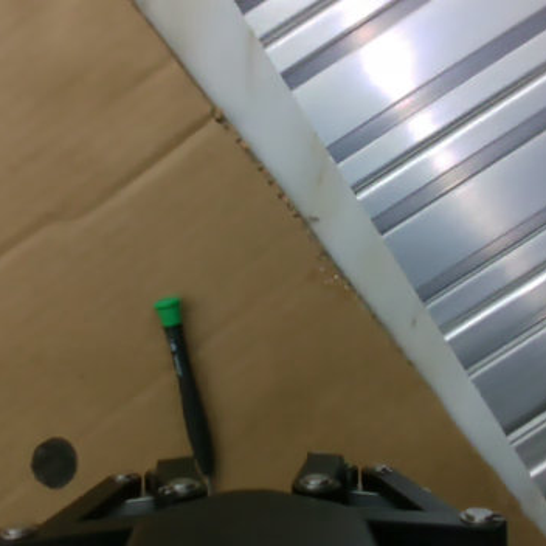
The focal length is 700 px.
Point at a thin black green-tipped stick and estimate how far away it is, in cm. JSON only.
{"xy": [169, 304], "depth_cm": 30.7}
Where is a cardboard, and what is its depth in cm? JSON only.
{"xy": [14, 188], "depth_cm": 30.7}
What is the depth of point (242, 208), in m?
0.315
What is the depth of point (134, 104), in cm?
30.8
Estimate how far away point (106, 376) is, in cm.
31.7
